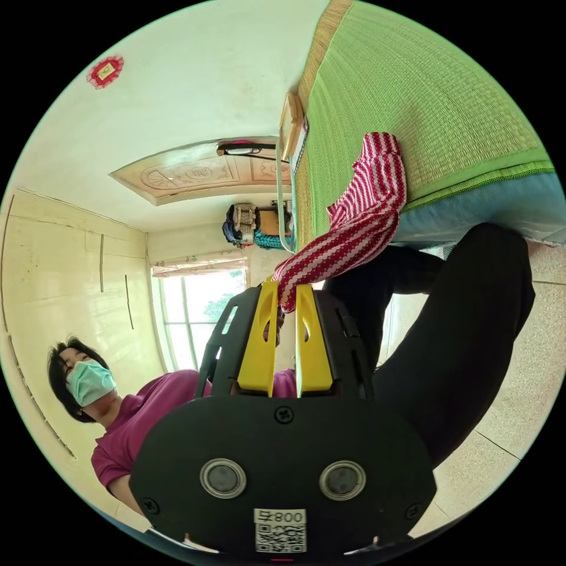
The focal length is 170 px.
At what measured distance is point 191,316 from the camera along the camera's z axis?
345.6 centimetres

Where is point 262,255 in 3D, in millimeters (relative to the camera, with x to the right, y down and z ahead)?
(-463, -643, 3191)

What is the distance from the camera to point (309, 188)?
699 mm

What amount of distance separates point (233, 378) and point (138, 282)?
3.983 m

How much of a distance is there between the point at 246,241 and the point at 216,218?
33.94 inches

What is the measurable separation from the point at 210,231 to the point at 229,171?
1678 mm

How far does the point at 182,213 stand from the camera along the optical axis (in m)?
2.352

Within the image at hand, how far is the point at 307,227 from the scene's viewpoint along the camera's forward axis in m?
0.769

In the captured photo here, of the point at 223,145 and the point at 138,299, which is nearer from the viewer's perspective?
the point at 223,145

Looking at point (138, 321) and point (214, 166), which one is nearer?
point (214, 166)

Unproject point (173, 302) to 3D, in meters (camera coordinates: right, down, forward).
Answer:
(-2.653, 0.322, 3.380)

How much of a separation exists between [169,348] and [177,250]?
2530 millimetres

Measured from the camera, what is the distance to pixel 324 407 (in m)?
0.046

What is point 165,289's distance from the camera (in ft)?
10.870

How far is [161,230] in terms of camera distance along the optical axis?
2850 mm

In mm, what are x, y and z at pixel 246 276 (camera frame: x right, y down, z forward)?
(-793, -242, 3212)

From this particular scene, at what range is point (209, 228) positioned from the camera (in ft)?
9.775

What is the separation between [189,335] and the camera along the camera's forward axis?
11.545 ft

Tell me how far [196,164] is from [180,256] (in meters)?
2.224

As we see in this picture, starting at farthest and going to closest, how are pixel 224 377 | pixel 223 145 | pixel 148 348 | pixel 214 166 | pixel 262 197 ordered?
pixel 148 348
pixel 262 197
pixel 214 166
pixel 223 145
pixel 224 377

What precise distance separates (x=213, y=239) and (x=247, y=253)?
29.95 inches

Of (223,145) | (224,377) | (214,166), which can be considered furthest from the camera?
(214,166)

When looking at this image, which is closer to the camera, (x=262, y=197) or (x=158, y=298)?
(x=262, y=197)
